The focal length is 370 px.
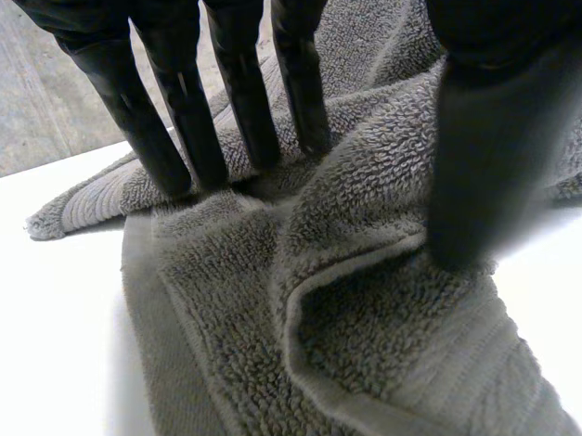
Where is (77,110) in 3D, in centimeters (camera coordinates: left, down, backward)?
(34.0, -17.1, -57.9)

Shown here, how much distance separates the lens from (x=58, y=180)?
46.0cm

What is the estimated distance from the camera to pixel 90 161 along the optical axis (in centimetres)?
52.8

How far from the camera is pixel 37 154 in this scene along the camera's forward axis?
562 millimetres

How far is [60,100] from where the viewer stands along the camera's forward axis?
0.56 meters

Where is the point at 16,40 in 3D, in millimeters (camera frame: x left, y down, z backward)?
(389, -252, -517)

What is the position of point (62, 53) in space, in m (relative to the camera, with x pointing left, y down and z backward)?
(0.346, -0.250, -0.551)

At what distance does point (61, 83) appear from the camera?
0.56 metres

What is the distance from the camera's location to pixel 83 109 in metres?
0.58

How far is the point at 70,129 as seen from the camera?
0.58 metres

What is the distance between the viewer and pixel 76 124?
0.58 m

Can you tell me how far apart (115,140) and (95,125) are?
0.124 feet

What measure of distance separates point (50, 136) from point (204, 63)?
0.29 meters

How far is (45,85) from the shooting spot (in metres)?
0.55
